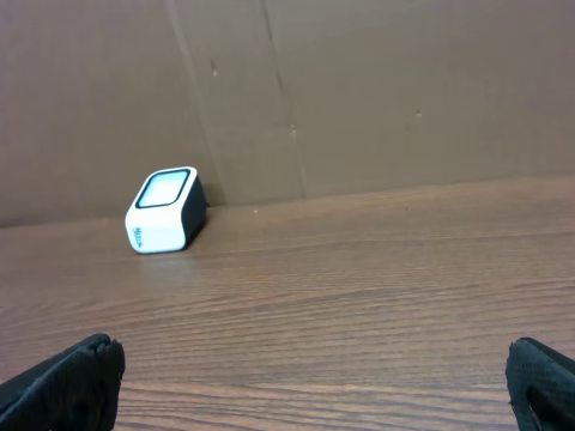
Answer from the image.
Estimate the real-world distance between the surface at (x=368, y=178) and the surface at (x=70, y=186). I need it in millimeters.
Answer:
Roughly 579 millimeters in a straight line.
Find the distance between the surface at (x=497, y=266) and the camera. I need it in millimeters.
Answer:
389 millimeters, roughly.
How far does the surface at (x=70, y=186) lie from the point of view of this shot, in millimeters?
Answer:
Around 793 millimeters.
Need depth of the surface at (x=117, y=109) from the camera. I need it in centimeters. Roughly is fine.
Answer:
Somewhere near 68 centimeters.
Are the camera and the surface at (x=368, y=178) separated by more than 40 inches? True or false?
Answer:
false
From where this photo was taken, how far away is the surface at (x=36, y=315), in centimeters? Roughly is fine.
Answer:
Estimated at 51 centimeters.
